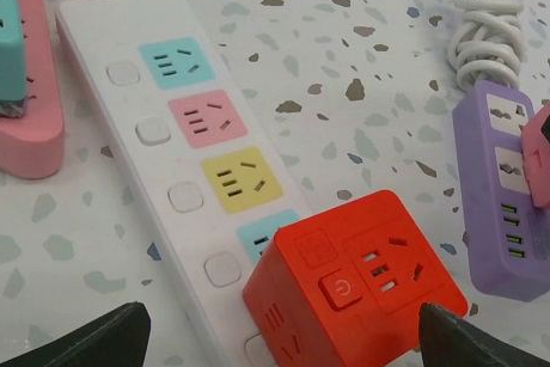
If a vertical crop line were drawn between the red cube adapter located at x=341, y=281 and the long white power strip located at x=208, y=178, which side, right or left, should you keep to retain the long white power strip located at x=208, y=178? -> Left.
With the photo rotated by two full turns, is the red cube adapter to the right or left of the long white power strip located at x=208, y=178? -> Right.
